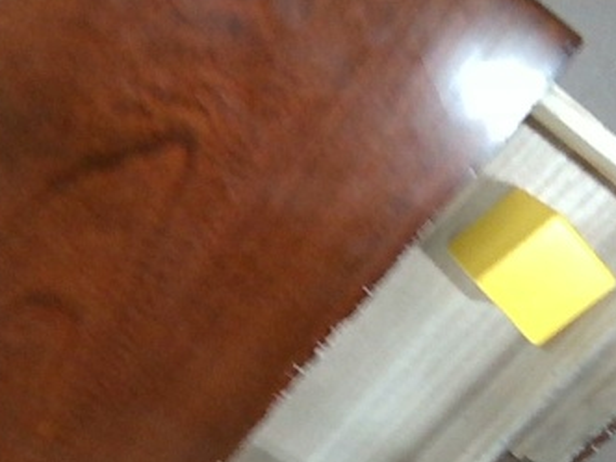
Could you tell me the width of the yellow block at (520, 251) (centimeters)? About 6.6 centimeters.
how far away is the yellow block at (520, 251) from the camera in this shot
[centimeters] About 33.2 centimeters.
